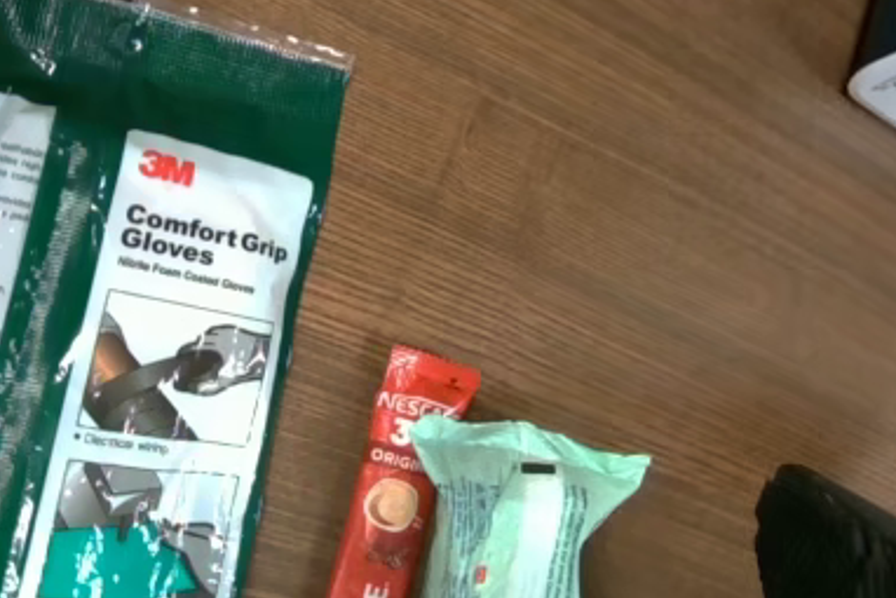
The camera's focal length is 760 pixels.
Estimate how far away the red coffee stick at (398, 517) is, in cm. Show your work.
True size ≈ 2.5 cm
Edge pixels: (352, 502), (428, 527)
Apparent size = √((428 - 352)² + (527 - 502)²) = 80 px
Depth = focal length × true size / apparent size = 760 × 2.5 / 80 = 23.8 cm
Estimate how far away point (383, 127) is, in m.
0.261
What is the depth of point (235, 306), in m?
0.228
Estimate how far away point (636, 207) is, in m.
0.295
